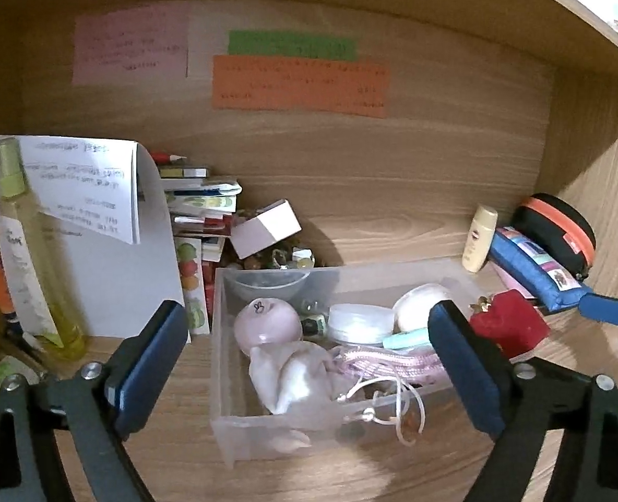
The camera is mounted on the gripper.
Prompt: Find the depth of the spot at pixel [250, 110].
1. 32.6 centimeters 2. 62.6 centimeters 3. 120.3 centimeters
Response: 1

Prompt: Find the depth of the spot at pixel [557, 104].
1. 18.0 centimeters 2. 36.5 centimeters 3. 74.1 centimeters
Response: 2

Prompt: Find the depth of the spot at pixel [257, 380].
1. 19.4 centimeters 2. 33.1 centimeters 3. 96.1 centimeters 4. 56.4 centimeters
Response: 1

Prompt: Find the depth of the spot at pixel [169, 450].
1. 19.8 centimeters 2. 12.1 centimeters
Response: 1

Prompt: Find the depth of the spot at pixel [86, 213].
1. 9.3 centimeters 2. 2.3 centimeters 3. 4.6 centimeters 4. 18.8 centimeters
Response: 4

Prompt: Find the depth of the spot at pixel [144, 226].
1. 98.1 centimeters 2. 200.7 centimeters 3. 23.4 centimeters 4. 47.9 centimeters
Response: 3

